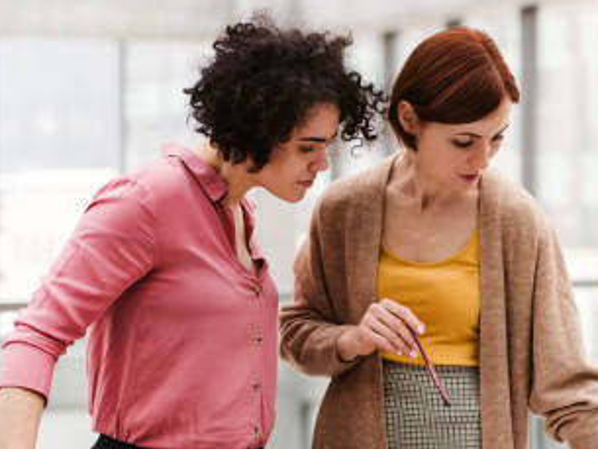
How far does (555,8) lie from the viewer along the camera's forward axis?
828cm

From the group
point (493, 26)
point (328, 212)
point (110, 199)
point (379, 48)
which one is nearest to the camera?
point (110, 199)

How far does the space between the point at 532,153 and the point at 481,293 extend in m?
6.99

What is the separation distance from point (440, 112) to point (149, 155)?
33.2 ft

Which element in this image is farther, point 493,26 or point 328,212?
point 493,26

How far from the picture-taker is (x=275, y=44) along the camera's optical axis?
1560mm

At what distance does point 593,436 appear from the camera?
1.64 m

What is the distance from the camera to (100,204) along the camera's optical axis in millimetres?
1528

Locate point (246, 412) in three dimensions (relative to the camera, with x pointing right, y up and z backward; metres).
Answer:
(-0.06, -0.23, -1.59)

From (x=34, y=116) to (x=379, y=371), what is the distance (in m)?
9.80

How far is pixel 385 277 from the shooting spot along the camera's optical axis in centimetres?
178

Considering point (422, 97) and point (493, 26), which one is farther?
point (493, 26)

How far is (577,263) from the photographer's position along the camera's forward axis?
26.7 feet

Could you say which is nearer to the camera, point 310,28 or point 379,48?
point 310,28

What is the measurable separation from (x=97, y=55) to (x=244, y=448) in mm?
10093

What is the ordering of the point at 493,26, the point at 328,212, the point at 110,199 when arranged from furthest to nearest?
1. the point at 493,26
2. the point at 328,212
3. the point at 110,199

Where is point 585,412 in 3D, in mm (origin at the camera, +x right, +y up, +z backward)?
(363, -239, -1650)

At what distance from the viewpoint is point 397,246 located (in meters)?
1.80

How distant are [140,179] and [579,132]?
269 inches

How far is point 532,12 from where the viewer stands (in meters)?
8.49

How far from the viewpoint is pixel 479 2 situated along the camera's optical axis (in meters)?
8.46

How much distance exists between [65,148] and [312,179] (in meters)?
9.94

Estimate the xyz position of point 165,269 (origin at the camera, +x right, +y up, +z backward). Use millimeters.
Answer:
(-155, -53, -1552)
